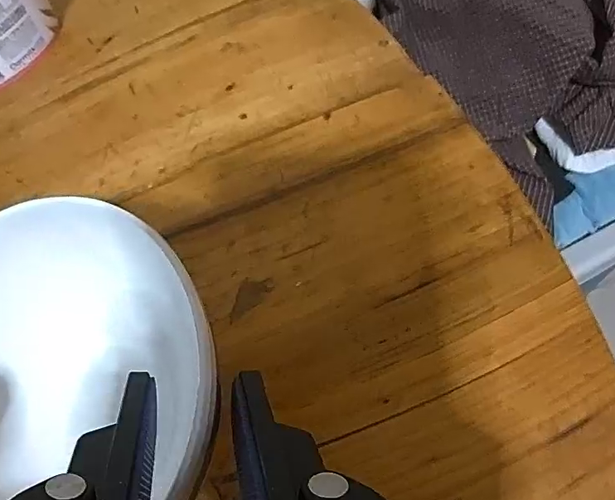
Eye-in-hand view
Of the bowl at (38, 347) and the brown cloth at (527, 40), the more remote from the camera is the brown cloth.
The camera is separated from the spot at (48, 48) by 29.9 cm.
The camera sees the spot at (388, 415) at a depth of 14.8 cm.
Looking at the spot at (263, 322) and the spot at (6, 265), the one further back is the spot at (263, 322).
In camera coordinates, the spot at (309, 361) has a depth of 16.1 cm.
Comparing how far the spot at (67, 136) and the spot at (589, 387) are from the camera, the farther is the spot at (67, 136).
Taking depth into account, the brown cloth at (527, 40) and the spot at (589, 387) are 42.8 cm apart.
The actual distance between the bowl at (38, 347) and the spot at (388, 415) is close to 11.4 cm.
